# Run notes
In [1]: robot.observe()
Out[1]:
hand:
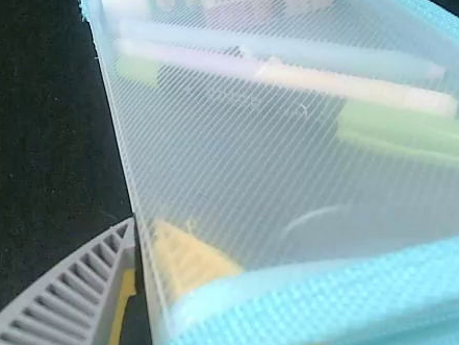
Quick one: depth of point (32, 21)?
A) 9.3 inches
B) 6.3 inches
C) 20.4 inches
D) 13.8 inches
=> A
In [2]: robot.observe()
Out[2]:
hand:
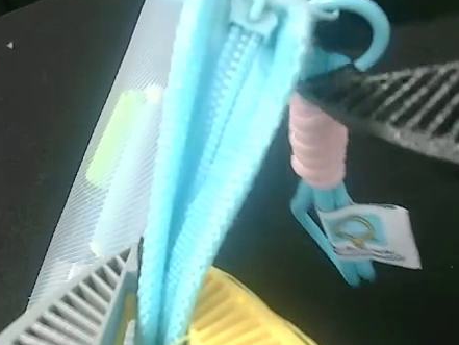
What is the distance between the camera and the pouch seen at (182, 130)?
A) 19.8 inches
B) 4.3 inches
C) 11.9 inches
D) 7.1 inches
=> B
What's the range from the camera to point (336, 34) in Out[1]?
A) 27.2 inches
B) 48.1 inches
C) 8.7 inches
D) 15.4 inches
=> C
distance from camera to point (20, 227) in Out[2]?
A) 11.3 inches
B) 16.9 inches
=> A
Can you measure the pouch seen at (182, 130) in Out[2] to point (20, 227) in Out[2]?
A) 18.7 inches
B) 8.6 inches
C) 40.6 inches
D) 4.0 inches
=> B
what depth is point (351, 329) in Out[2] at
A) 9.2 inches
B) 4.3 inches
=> A
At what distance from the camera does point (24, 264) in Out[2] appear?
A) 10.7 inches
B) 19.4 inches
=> A
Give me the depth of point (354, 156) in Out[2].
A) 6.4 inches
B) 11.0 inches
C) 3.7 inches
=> B
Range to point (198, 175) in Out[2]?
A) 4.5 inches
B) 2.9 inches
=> A
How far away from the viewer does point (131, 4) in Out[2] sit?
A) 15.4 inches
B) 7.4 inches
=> A
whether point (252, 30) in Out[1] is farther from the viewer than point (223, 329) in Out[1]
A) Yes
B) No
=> A
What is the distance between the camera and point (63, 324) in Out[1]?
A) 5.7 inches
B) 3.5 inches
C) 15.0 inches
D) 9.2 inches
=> B
